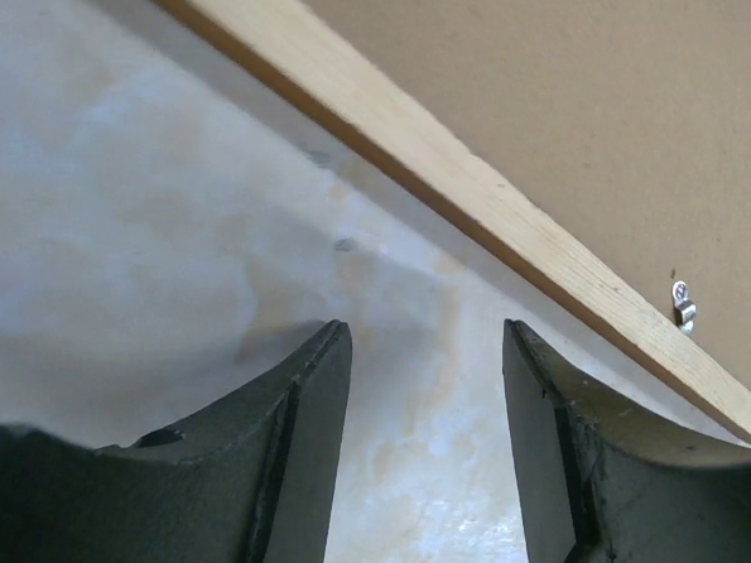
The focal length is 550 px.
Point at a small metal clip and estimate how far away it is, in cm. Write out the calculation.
Position in the image: (685, 308)
Edge pixels: (681, 280), (687, 334)
Size in pixels = √((687 − 681)² + (334 − 280)²) = 54 px
Real size ≈ 2.2 cm
Distance from the camera = focal length × real size ÷ size in pixels = 550 × 2.2 ÷ 54 = 22.4 cm
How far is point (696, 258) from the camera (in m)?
0.21
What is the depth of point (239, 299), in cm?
13.9
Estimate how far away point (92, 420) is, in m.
0.13
